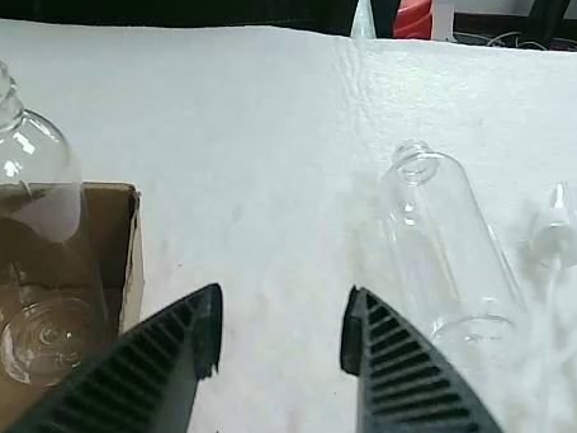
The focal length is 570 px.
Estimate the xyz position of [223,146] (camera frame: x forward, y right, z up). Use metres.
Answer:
(0.320, -0.036, 0.039)

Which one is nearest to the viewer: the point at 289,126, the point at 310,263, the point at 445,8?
the point at 310,263

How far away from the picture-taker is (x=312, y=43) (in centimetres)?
42.3

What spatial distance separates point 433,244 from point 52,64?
26.2cm

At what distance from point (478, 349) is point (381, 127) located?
157 millimetres

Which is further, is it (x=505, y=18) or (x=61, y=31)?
(x=505, y=18)

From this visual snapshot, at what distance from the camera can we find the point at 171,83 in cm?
36.3

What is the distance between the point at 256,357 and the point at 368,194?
11.7cm

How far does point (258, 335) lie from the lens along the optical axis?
230 mm

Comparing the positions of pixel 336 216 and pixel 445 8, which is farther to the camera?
pixel 445 8

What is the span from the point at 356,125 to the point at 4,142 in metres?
0.232

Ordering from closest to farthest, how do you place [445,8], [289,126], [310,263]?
[310,263] → [289,126] → [445,8]

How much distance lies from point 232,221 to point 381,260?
7.3cm

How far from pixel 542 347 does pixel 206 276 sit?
0.471 ft

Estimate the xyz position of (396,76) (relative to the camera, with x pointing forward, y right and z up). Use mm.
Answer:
(399, 74, 96)

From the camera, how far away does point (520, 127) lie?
0.366 m

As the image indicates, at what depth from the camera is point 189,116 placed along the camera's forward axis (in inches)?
13.32

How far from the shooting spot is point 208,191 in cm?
29.1

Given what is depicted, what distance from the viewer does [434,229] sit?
0.289m

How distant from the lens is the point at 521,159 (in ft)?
1.119

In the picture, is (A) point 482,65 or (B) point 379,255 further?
(A) point 482,65

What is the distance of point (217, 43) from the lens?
0.408 m

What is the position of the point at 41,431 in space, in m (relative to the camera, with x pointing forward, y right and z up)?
(0.089, -0.039, -0.034)
